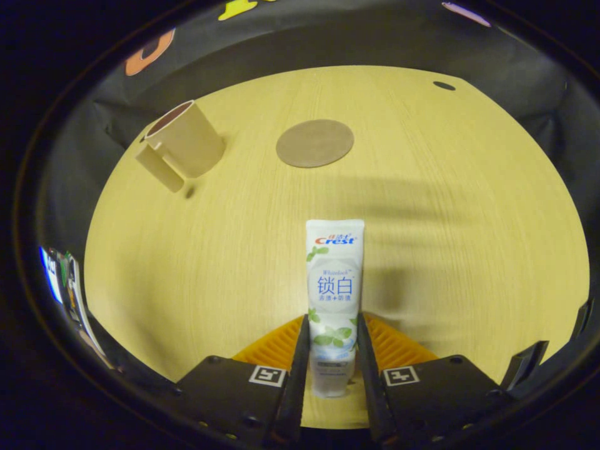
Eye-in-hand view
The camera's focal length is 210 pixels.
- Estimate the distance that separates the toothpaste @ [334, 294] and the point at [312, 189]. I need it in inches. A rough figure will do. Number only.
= 6
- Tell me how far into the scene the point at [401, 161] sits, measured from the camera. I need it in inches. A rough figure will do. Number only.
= 8
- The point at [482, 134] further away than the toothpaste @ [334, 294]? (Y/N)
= Y
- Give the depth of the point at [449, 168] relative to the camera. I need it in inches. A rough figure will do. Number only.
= 8
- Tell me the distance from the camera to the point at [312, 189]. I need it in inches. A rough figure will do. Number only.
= 9
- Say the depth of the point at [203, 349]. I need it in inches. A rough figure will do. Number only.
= 7
